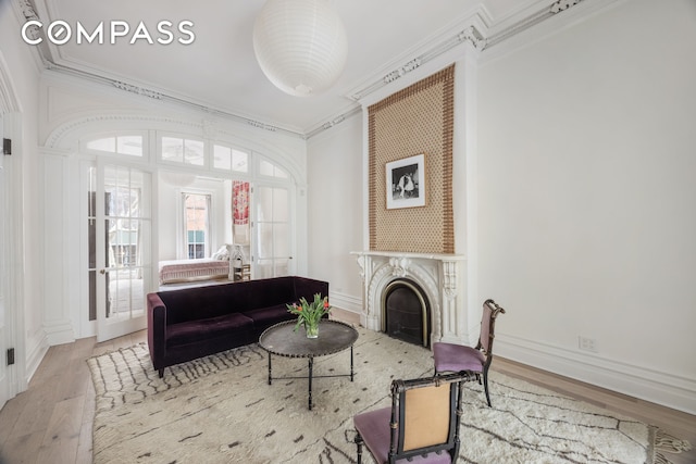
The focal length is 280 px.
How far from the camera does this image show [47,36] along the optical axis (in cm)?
287

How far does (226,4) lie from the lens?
103 inches

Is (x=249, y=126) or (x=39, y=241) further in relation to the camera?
(x=249, y=126)

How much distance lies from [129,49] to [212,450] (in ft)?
13.5

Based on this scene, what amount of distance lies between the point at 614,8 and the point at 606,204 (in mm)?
1690

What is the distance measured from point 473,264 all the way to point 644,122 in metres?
1.85

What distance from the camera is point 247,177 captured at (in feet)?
16.8

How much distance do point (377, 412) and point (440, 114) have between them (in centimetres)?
312

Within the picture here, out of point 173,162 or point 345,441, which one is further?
point 173,162

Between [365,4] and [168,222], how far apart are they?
28.0 ft

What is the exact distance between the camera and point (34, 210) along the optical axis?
124 inches

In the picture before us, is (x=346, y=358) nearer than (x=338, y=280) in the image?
Yes

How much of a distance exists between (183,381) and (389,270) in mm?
2550

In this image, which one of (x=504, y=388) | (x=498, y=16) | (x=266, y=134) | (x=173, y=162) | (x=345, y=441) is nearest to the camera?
(x=345, y=441)

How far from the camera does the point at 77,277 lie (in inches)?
142

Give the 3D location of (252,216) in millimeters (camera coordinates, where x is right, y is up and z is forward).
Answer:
(-1788, 286, 5262)

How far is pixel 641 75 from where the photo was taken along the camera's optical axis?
7.51 feet

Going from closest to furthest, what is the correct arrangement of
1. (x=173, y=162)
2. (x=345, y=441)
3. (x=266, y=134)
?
(x=345, y=441) < (x=173, y=162) < (x=266, y=134)

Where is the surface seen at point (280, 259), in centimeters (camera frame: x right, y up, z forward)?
(-136, -54, 559)

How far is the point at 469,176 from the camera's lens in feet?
10.4

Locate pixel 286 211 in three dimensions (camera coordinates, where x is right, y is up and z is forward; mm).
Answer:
(-1254, 422, 5715)

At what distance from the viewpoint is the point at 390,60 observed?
11.6ft

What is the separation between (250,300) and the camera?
3.78m
